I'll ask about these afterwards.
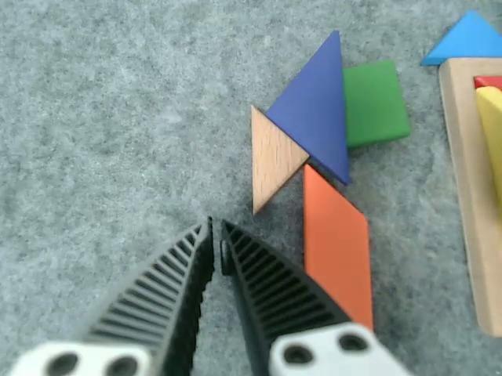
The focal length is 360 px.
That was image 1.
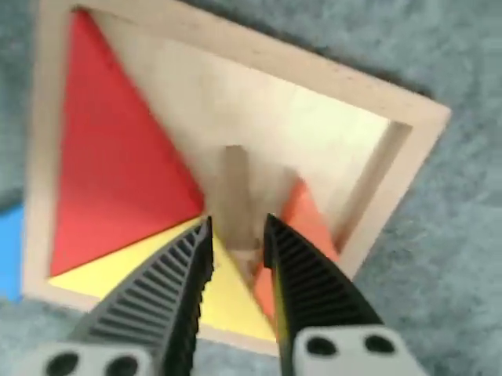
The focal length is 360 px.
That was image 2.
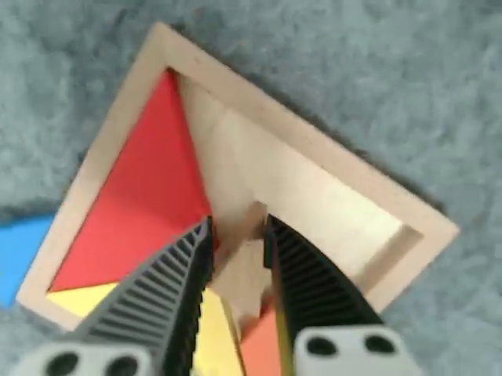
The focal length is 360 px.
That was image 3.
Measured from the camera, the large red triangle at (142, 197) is 0.121m away.
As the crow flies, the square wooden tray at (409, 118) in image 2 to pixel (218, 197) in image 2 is 0.065m.
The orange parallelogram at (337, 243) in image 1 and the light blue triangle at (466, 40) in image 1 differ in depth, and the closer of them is the orange parallelogram.
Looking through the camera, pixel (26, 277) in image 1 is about 0.135m away.
